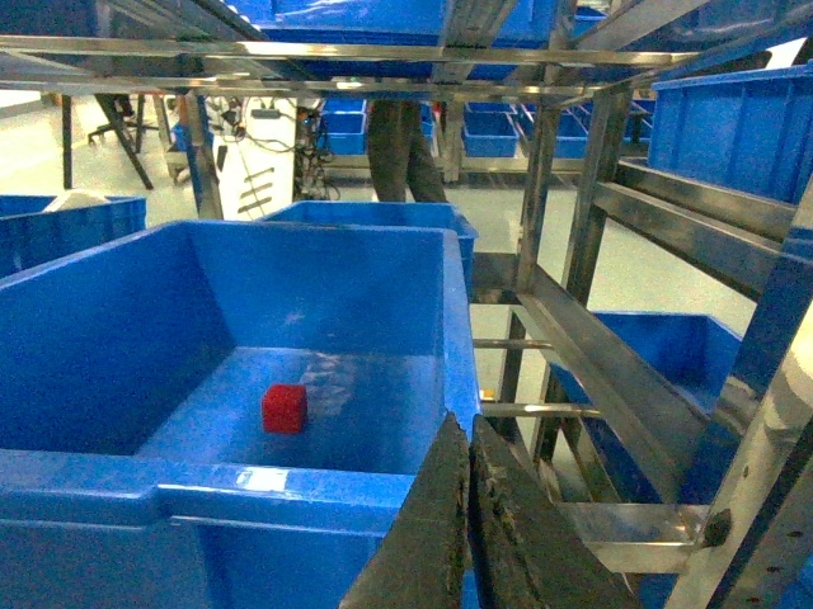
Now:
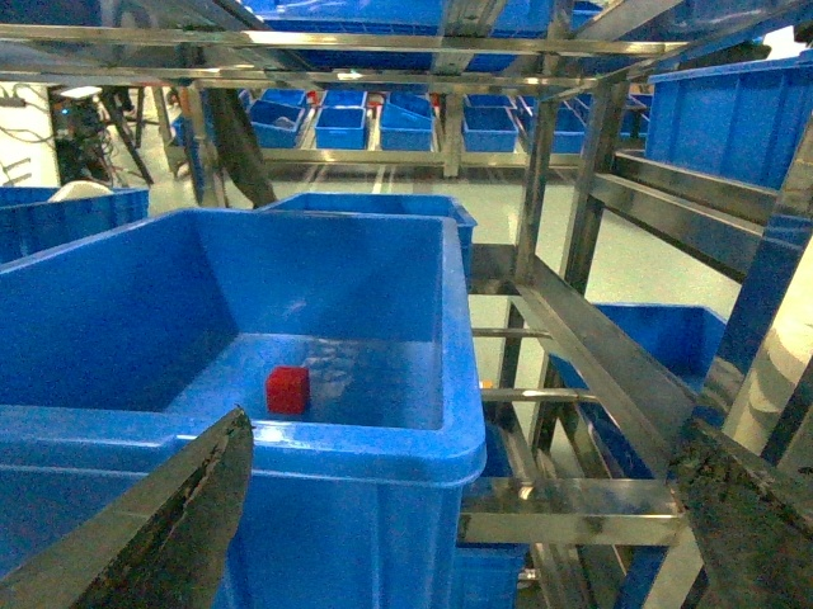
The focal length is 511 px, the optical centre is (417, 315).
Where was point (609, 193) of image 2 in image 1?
[612, 202]
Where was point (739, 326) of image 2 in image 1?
[755, 346]
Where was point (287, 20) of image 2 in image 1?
[284, 29]
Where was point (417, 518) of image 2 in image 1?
hidden
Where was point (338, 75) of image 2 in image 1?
[337, 84]
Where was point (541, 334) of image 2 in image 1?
[543, 345]
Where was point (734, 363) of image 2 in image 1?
[749, 384]
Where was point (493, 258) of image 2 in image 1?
[494, 266]
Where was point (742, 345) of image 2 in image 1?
[757, 366]
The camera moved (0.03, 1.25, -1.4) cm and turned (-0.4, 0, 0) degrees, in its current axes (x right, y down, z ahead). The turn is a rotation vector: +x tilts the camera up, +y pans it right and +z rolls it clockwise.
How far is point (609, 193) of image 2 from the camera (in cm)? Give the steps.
Match in image 1: (612, 202)
Lens distortion: small
Without the rotation = (612, 202) rotated by (0.4, 0, 0) degrees = (612, 198)
Disparity in y = 198 - 193 = 5 px, too small to triangulate
Depth: about 88.7 cm
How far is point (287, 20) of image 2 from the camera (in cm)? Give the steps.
Match in image 1: (284, 29)
Lens distortion: small
Without the rotation = (284, 29) rotated by (0.4, 0, 0) degrees = (283, 24)
Disparity in x = 283 - 287 = -4 px, too small to triangulate
Depth: about 60.3 cm
